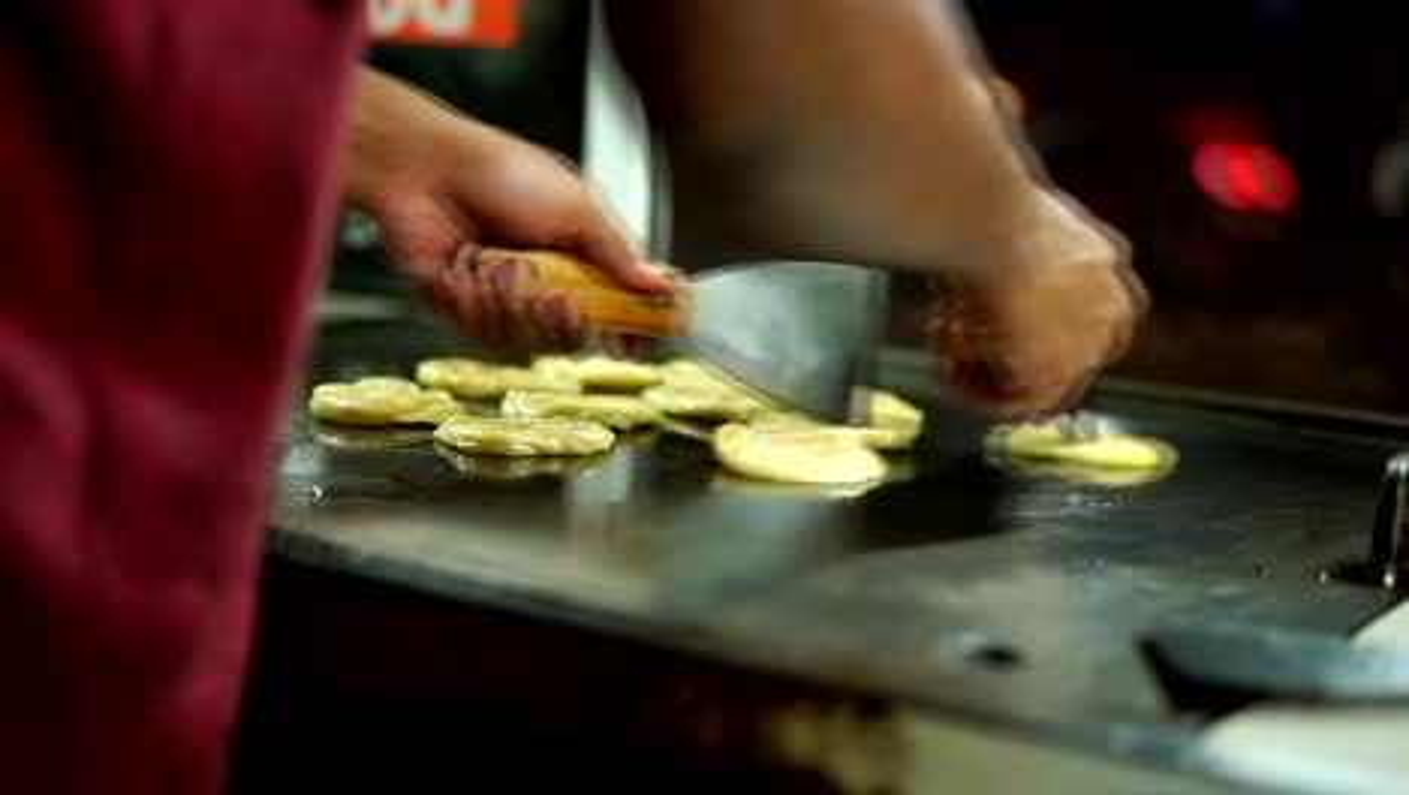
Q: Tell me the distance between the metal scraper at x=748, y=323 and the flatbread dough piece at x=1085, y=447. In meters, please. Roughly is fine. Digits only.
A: 0.2
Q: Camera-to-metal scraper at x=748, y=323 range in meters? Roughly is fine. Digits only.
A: 1.5
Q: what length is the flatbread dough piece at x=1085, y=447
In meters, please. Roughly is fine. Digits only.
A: 0.1
